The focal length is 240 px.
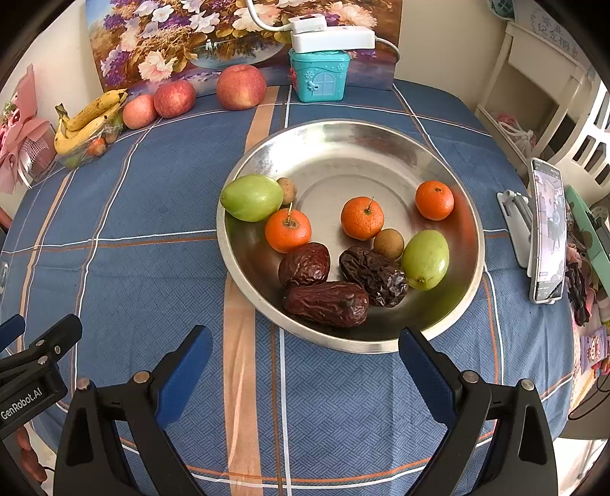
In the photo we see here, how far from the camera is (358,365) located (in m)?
0.156

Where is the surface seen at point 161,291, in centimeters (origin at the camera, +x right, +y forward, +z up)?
(-12.8, 18.1, -2.6)

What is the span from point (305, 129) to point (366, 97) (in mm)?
191

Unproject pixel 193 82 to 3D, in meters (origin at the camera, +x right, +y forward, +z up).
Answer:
(-0.205, 0.300, 0.330)

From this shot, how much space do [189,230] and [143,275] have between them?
64 millimetres

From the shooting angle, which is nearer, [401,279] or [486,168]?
[401,279]

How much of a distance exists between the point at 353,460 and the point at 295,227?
0.599 feet

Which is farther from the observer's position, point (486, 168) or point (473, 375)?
point (486, 168)

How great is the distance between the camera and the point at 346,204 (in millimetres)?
185

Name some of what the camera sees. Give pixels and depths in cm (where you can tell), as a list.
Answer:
- stand [521,238]
- steel plate [343,152]: 23.6 cm

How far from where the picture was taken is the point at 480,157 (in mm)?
257

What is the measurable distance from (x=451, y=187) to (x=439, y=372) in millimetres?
199

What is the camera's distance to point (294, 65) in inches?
9.74

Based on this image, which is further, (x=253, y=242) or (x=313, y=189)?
(x=313, y=189)

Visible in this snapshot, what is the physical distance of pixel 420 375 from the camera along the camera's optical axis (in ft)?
0.262

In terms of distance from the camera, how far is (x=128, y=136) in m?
0.289

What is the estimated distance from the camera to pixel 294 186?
0.675 feet

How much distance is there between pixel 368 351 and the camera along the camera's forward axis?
131 millimetres
